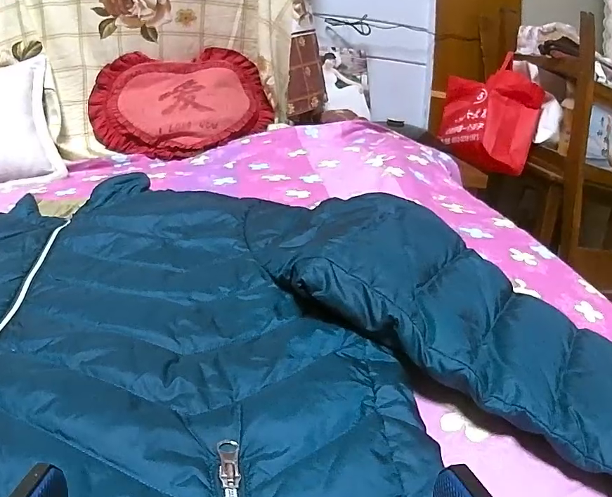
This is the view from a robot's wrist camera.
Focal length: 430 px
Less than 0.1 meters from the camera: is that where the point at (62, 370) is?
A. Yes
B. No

B

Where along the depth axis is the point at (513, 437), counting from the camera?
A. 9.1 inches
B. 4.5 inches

A

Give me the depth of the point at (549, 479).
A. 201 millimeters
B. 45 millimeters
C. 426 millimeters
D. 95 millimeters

A

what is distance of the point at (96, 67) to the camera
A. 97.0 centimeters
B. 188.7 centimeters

A

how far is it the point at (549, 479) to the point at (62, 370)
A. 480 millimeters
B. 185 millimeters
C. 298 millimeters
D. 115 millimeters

C

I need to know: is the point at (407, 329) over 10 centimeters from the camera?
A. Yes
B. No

A

